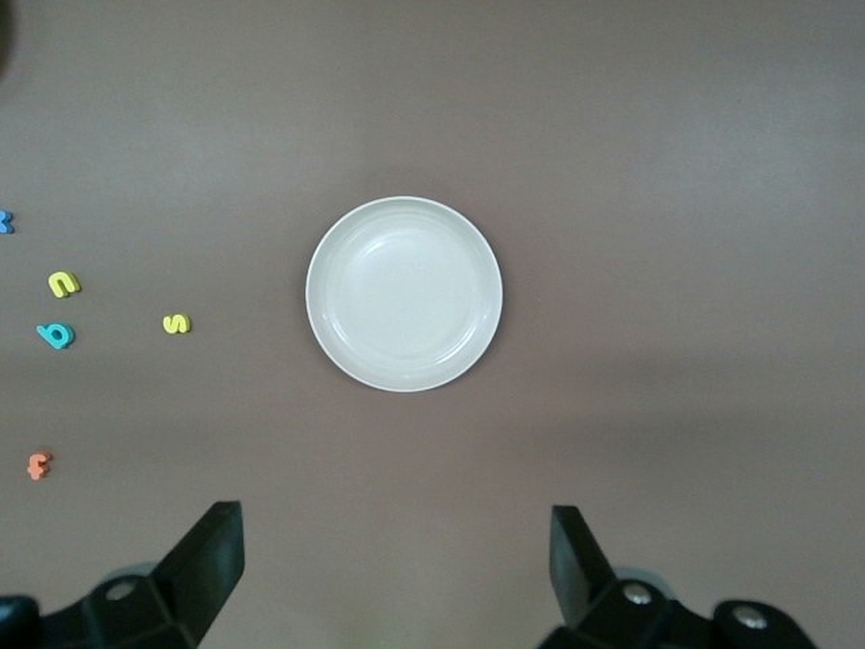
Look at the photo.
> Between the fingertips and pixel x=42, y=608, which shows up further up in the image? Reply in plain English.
The fingertips are further up in the image.
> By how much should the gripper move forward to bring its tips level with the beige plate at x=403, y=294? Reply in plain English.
The forward offset of the beige plate at x=403, y=294 from the gripper's fingertips along the gripper's axis is 15.3 in.
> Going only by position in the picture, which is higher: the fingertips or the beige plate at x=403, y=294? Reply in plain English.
The beige plate at x=403, y=294 is higher in the picture.
